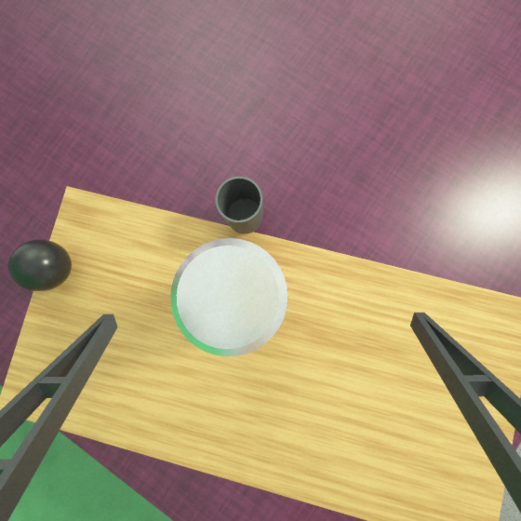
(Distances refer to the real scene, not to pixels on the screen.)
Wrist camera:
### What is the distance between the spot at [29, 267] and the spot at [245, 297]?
20 centimetres.

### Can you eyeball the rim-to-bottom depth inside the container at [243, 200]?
5 centimetres.

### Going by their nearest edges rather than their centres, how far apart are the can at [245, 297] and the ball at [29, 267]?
12 centimetres.

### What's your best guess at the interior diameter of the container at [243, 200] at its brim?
3 centimetres.

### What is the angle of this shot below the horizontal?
84°.

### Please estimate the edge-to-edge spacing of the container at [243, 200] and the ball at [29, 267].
13 centimetres.

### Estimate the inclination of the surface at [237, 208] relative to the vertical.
90°.

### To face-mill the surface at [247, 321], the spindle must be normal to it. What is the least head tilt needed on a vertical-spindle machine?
0°.

